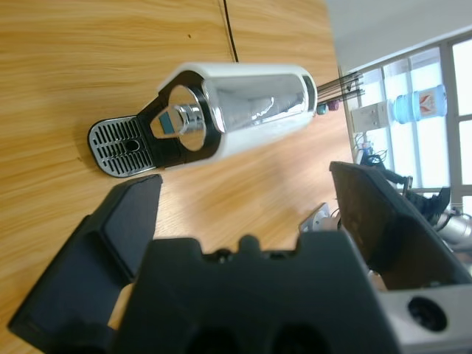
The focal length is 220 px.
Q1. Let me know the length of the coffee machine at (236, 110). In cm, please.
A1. I'd say 32.2 cm.

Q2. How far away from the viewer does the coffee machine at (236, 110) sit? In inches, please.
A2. It's about 8.7 in away.

